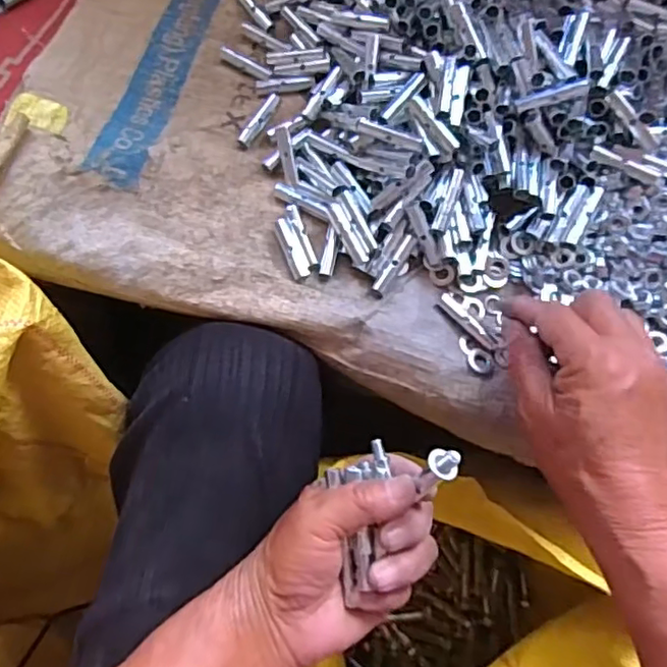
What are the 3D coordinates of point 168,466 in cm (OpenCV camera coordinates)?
(-9.6, 7.5, 35.3)

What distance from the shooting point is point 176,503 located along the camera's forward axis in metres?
0.351

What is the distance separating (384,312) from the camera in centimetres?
39.1

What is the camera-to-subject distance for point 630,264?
1.340ft

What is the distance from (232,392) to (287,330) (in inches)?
2.24

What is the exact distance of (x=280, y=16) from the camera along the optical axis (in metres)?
0.434

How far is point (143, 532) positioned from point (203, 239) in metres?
0.181

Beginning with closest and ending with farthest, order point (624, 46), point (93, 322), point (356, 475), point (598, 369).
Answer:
1. point (598, 369)
2. point (356, 475)
3. point (624, 46)
4. point (93, 322)

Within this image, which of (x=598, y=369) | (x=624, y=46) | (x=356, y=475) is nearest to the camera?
(x=598, y=369)

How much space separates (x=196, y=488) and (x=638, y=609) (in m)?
0.217

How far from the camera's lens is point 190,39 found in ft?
1.400

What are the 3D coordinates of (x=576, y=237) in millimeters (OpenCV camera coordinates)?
(148, -62, 398)

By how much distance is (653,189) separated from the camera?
0.407m

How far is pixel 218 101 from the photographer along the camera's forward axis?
42.5cm

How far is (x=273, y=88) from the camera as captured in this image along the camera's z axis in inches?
16.50

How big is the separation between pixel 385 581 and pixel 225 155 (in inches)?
10.94

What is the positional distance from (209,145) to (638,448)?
307mm

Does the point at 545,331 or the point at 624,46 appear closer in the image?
the point at 545,331

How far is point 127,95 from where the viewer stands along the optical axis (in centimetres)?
41.1

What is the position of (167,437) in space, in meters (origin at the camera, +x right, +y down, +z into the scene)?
(-0.098, 0.059, 0.356)

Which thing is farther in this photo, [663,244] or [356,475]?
[663,244]

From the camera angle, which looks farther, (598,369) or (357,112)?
(357,112)

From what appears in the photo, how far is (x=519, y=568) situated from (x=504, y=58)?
0.501m
